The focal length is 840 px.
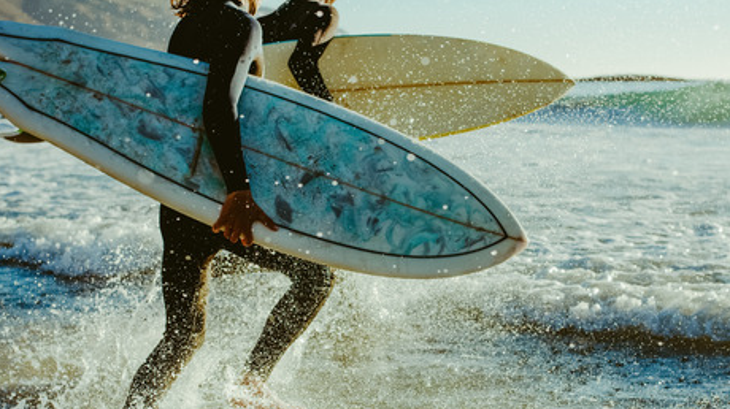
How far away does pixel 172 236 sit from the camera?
2.57 metres

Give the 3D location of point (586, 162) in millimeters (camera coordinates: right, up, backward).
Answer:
(2845, 544, -10907)

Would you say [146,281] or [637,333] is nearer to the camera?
[637,333]

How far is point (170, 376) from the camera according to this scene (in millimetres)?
2611

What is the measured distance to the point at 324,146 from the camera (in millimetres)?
2797

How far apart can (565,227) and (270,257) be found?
4330 mm

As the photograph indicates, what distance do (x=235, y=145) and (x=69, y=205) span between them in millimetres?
6329

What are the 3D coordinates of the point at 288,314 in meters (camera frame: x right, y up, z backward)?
(-0.26, -0.37, -2.85)

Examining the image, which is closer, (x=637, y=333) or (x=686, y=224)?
(x=637, y=333)

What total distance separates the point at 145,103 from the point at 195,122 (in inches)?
7.4

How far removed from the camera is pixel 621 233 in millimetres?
6370

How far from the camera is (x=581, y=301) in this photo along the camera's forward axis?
4515 millimetres

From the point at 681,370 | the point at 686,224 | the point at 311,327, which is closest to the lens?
the point at 681,370

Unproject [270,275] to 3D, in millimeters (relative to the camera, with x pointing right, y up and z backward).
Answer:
(-630, -469, -5569)

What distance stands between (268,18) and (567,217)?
171 inches

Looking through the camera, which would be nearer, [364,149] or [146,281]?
[364,149]

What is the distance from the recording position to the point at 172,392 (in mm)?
2977

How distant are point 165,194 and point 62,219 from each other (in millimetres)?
5177

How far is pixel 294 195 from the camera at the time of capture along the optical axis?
271 centimetres

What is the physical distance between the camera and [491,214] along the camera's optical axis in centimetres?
276

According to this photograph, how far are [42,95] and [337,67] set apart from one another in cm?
195

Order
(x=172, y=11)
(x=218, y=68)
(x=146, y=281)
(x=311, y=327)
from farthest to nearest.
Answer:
(x=146, y=281) > (x=311, y=327) > (x=172, y=11) > (x=218, y=68)

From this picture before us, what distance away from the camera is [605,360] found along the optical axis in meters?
3.79
